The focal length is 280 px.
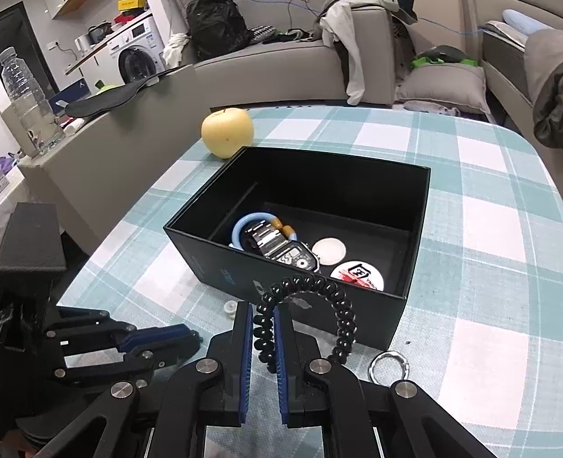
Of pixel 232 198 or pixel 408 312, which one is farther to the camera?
pixel 232 198

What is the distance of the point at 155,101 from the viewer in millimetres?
423

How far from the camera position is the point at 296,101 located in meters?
1.383

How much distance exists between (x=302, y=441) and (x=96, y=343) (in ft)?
0.518

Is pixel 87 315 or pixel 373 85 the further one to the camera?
pixel 373 85

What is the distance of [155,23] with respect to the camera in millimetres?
1425

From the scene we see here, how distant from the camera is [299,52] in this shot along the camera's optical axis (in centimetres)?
113.3

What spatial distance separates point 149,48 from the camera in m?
1.556

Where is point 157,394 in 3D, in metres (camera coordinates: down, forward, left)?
(0.048, 0.065, 0.036)

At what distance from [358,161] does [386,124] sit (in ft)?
0.768

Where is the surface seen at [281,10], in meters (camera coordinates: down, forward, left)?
(-1.402, 1.377, -0.026)

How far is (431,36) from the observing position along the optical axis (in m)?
1.249

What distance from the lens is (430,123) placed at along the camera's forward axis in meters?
0.374

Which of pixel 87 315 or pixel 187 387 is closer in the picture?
pixel 187 387

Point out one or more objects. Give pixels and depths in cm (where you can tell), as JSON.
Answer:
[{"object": "metal watch", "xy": [283, 249], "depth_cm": 22.6}, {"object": "blue ring bracelet", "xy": [243, 223]}, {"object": "black open box", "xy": [414, 242]}, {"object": "red-and-white badge", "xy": [357, 276]}, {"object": "black bead bracelet", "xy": [339, 310]}, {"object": "water bottle", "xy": [28, 102]}]

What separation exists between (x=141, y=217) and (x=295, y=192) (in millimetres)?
218

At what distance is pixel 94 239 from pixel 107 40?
7.606ft

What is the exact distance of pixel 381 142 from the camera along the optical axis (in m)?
0.355
